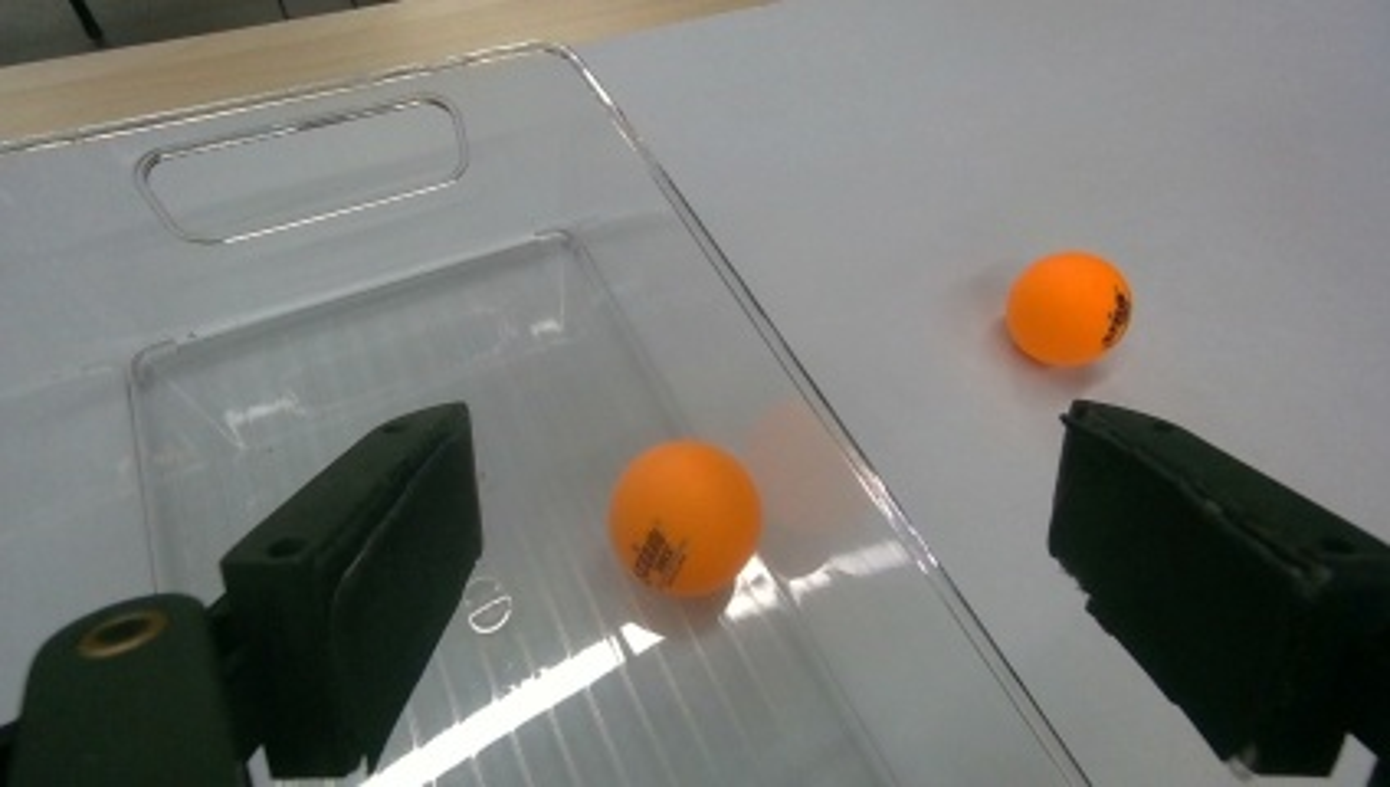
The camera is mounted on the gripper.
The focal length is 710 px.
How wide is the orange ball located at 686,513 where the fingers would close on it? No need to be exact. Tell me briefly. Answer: The width across the orange ball located at 686,513 works out to 4 centimetres.
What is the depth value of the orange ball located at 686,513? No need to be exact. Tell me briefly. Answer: From the lens, the orange ball located at 686,513 is about 17 centimetres away.
